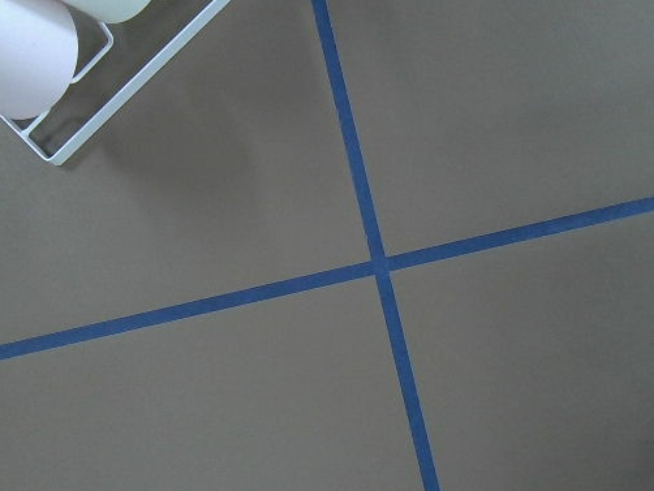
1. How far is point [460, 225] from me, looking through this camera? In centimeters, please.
41.0 centimeters
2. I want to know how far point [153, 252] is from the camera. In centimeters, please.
42.1 centimeters
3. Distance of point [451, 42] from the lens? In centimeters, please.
42.5 centimeters
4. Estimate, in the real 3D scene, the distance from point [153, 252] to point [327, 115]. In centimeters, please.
15.3 centimeters
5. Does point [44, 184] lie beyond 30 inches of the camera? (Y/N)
N
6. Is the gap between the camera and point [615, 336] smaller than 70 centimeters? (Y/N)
Y
